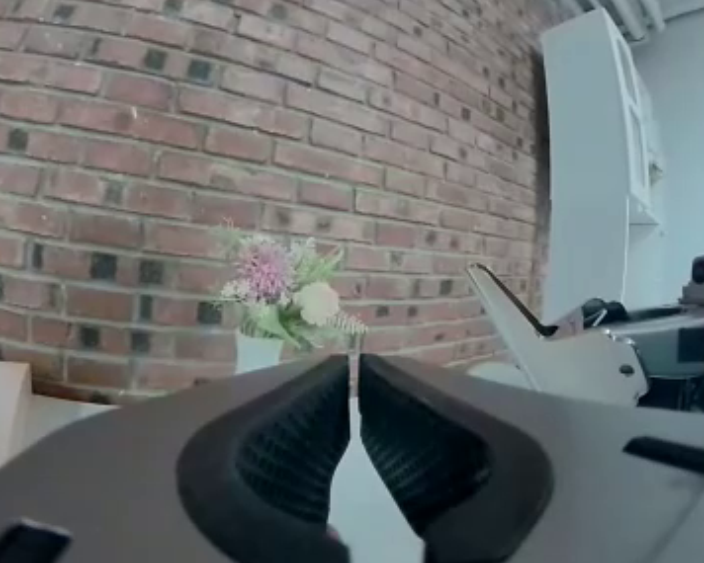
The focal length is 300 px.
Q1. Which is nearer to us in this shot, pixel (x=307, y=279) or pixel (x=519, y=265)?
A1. Pixel (x=307, y=279).

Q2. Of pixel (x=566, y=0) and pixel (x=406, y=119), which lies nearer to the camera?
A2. Pixel (x=406, y=119).

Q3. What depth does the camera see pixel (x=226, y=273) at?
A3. Approximately 50.5 cm.

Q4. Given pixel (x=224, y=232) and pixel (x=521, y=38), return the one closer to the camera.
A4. Pixel (x=224, y=232).

